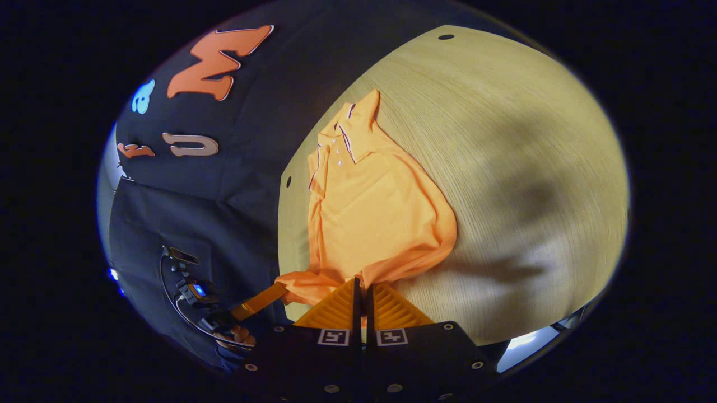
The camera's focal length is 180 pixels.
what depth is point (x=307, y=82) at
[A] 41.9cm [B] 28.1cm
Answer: A
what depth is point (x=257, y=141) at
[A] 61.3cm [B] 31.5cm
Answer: A
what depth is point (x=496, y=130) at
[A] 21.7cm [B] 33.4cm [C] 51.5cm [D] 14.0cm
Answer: D
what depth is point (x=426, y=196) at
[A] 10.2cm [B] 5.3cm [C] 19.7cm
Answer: C
